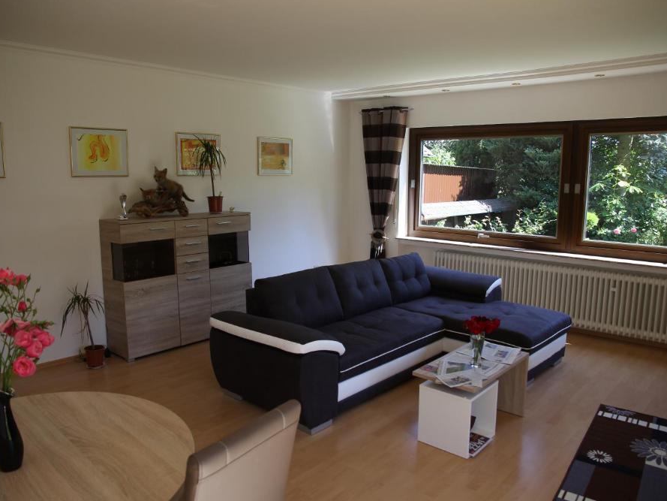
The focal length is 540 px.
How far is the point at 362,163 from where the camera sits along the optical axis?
686 centimetres

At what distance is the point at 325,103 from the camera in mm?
6566

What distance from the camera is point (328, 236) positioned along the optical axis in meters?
6.86

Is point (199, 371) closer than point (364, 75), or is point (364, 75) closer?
point (199, 371)

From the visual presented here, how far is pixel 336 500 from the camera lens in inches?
106

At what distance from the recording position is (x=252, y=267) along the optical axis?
5.85 meters

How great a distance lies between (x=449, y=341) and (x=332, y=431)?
144 centimetres

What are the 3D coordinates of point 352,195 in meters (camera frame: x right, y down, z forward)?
(0.24, -0.71, 7.01)

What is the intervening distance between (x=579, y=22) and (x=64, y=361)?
460 centimetres

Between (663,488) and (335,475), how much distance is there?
5.59 ft

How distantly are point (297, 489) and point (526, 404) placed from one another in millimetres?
1847

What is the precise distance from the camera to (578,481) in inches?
114

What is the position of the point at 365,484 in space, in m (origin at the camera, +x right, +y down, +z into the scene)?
(0.17, 1.23, 2.84)

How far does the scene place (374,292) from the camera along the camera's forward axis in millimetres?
4596

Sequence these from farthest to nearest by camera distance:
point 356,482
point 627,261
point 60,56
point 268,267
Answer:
point 268,267, point 627,261, point 60,56, point 356,482

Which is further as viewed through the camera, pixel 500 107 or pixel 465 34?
pixel 500 107

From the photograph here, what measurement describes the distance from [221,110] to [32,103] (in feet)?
5.95

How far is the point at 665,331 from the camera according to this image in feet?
16.1

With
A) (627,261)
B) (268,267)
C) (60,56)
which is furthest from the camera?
(268,267)

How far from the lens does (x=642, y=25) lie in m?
3.46

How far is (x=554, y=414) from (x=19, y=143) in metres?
4.37

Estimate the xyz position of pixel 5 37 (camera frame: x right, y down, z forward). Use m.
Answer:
(-2.36, -1.53, 3.82)

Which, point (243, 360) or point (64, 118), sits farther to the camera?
point (64, 118)
